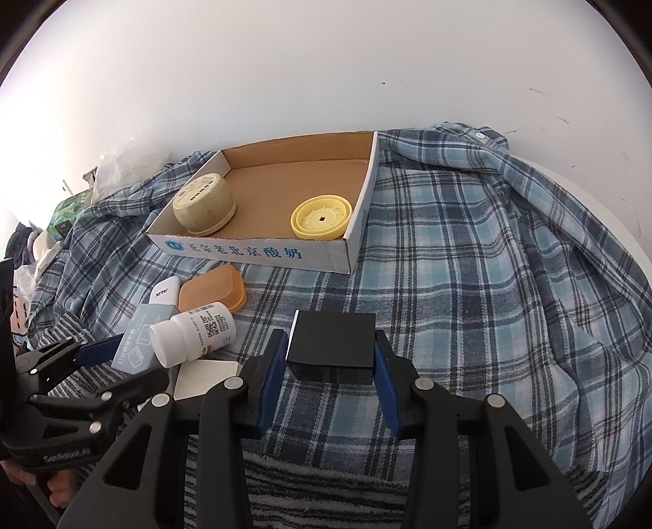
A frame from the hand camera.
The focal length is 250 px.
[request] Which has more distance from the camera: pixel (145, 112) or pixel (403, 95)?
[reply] pixel (145, 112)
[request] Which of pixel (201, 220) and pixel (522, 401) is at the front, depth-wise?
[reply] It looks like pixel (522, 401) is nearer.
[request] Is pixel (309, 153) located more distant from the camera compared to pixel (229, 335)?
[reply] yes
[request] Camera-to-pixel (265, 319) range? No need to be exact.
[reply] It's 183 millimetres away.
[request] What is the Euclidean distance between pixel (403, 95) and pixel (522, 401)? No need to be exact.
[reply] Close to 383 millimetres.
